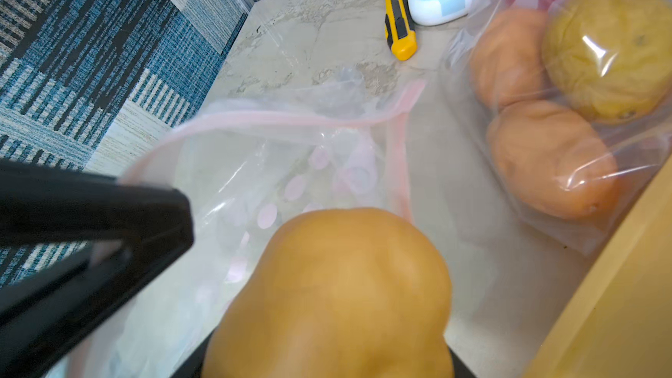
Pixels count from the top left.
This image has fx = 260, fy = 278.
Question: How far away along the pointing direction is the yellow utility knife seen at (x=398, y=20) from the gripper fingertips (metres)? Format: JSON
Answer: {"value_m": 0.340}

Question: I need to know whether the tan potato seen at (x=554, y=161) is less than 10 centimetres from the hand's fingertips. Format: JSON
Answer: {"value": false}

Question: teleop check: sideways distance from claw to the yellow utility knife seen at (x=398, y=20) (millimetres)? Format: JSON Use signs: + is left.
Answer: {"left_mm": -99}

